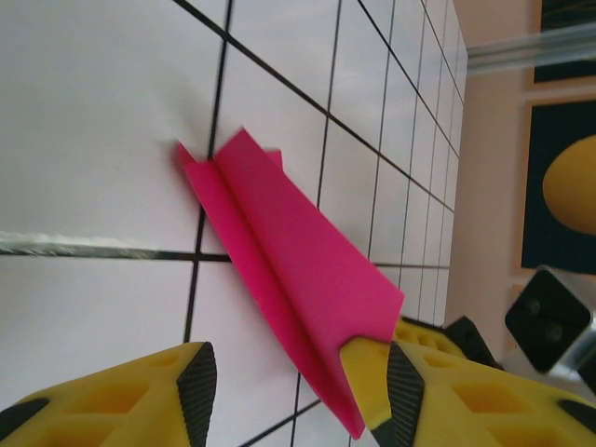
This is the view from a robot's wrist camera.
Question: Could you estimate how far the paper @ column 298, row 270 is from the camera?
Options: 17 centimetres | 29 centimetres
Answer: 17 centimetres

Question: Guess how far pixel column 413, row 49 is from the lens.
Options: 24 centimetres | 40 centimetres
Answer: 40 centimetres

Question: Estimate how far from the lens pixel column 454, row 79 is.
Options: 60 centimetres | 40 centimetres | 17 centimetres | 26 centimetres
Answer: 60 centimetres

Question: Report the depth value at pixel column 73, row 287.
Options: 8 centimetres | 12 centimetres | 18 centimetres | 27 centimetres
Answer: 12 centimetres

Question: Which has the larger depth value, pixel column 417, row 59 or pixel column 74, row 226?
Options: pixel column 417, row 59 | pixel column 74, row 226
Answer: pixel column 417, row 59

